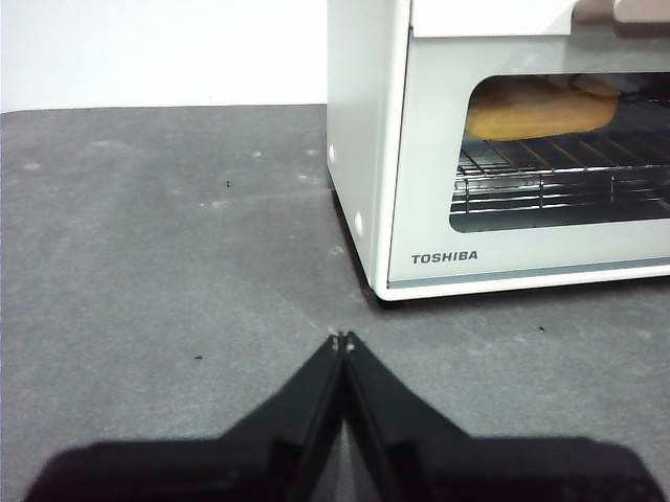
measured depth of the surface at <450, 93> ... 22 cm
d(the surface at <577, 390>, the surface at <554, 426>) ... 3 cm
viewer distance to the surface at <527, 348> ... 29 cm
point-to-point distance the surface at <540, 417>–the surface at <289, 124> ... 49 cm
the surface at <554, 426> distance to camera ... 25 cm
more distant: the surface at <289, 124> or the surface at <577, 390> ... The surface at <289, 124>
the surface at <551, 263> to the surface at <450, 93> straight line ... 13 cm
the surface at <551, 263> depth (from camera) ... 29 cm
